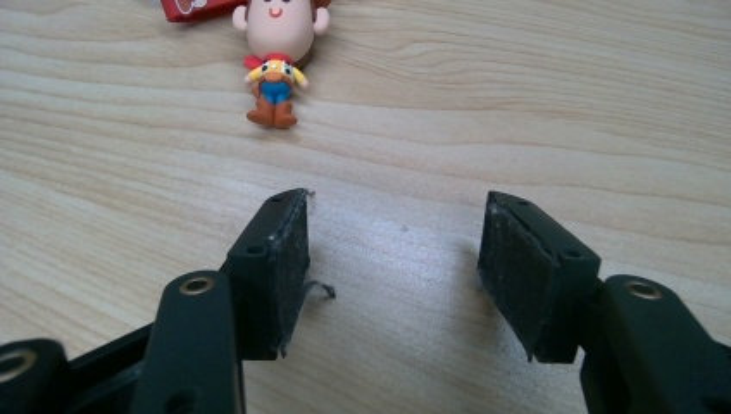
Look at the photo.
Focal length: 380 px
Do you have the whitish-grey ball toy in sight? No.
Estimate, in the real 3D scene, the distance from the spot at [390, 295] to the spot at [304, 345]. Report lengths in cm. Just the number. 2.7
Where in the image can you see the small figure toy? [276, 66]
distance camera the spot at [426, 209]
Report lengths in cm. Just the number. 11.9
